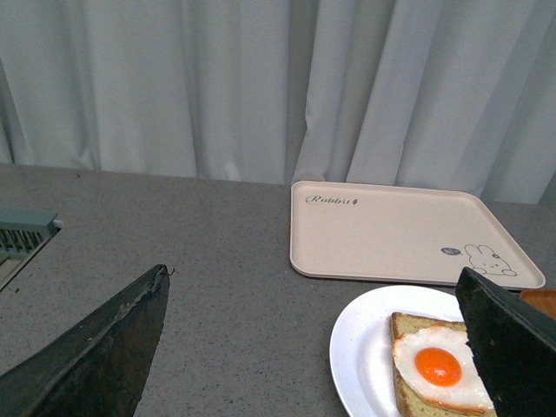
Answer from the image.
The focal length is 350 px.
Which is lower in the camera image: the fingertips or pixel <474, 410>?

In the camera image, pixel <474, 410> appears lower than the fingertips.

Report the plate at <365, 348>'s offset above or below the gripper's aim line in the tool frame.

Move 9.9 in down.

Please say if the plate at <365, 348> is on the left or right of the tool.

Right, I think.

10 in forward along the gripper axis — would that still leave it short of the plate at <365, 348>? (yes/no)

no

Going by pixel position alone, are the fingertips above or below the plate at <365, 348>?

In the picture, the fingertips are above the plate at <365, 348>.

